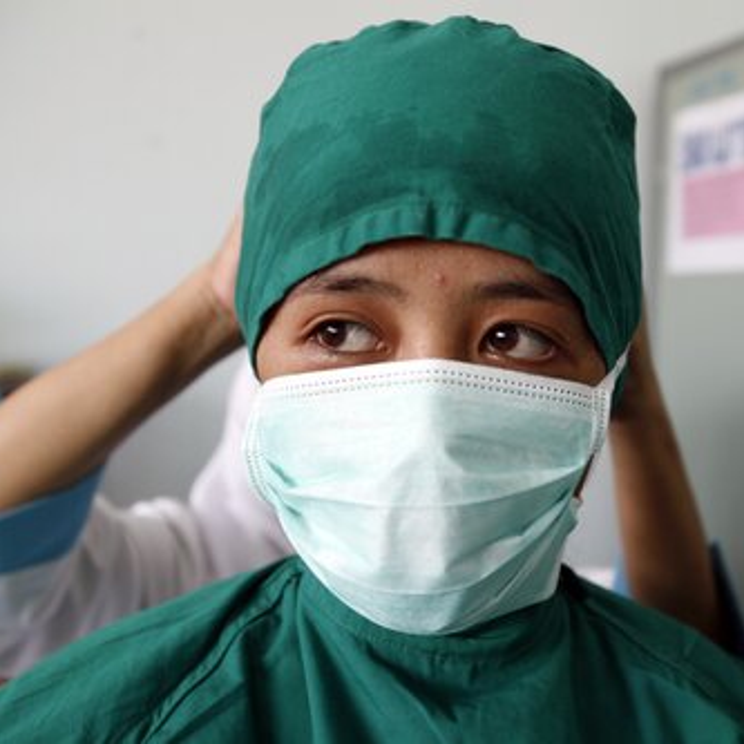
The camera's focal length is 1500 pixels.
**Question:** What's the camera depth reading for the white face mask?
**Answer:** about 66.8cm

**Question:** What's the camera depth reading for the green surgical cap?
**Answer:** about 67.8cm

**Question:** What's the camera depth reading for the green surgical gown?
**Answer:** about 71.2cm

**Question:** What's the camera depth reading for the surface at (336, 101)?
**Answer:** about 70.5cm

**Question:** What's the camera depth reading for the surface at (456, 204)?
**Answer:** about 67.3cm

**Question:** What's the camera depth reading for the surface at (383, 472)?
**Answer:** about 67.2cm

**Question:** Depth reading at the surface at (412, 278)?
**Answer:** about 67.9cm

